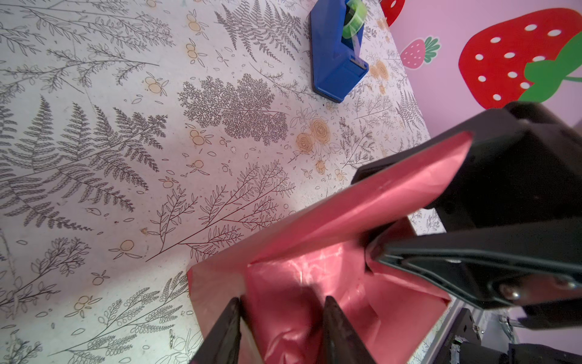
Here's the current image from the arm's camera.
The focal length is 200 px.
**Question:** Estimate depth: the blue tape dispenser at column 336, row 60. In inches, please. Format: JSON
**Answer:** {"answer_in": 11.2}

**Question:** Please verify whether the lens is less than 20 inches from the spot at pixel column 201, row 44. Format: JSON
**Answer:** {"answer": true}

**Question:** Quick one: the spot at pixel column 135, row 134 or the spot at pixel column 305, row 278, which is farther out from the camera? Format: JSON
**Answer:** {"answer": "spot at pixel column 135, row 134"}

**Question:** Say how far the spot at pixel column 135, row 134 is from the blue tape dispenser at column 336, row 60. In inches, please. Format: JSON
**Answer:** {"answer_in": 10.3}

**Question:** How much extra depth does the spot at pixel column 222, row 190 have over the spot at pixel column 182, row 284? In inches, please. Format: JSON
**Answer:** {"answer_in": 1.4}

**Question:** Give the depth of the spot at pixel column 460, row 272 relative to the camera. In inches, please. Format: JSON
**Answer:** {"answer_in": 4.3}

